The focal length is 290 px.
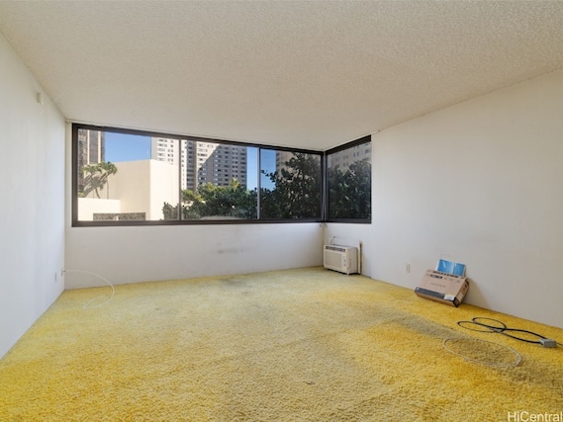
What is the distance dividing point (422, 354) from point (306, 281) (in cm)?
247

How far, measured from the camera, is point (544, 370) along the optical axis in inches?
78.5

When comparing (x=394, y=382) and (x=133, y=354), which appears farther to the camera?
(x=133, y=354)

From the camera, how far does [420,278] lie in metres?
3.99

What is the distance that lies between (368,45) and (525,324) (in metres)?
2.90

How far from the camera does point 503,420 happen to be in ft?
4.92

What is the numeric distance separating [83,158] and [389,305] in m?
4.58

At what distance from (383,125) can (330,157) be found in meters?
1.70

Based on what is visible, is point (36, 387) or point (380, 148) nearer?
point (36, 387)

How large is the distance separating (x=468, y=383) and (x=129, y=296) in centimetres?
355

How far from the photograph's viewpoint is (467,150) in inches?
136

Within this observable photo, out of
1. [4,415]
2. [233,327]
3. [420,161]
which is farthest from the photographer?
[420,161]

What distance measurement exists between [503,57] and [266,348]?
3076 millimetres

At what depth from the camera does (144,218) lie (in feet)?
14.8

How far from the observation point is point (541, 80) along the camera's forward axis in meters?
2.83

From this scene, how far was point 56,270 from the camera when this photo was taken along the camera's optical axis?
3.48 metres

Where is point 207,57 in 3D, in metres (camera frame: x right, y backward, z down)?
(-0.63, -2.43, -1.29)

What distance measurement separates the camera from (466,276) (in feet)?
11.4

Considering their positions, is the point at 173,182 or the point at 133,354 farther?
the point at 173,182

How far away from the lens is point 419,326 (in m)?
2.74

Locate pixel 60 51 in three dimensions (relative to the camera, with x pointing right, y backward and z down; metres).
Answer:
(-1.79, -2.30, -1.29)

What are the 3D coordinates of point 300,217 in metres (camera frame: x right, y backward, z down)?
(0.37, -5.90, 0.14)

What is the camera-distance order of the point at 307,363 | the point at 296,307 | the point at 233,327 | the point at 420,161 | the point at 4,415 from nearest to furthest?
the point at 4,415, the point at 307,363, the point at 233,327, the point at 296,307, the point at 420,161
